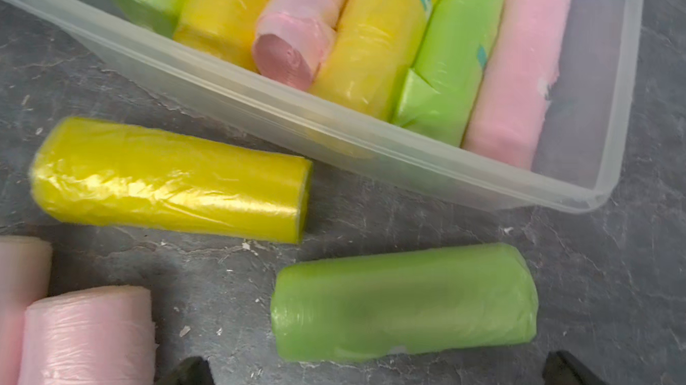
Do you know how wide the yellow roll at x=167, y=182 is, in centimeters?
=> The yellow roll at x=167, y=182: about 4.8 cm.
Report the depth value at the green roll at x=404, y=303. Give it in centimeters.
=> About 18.1 cm.
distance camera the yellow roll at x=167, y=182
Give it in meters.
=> 0.173 m.
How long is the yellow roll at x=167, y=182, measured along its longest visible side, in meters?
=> Looks like 0.131 m.
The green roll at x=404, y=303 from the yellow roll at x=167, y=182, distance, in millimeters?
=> It's about 134 mm.
